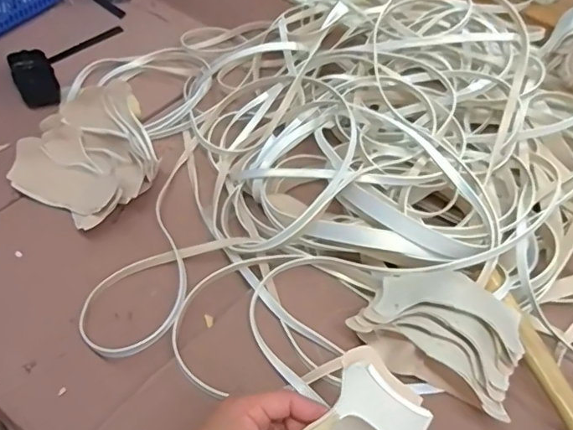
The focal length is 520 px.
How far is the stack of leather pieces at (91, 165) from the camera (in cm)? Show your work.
Edges: (13, 187), (135, 97)
Physical span ≈ 18.2 cm
Span in the image = √((135 − 13)² + (187 − 97)²) = 152 px
Distance = focal length × physical span / span in the image = 520 × 18.2 / 152 = 62.3 cm
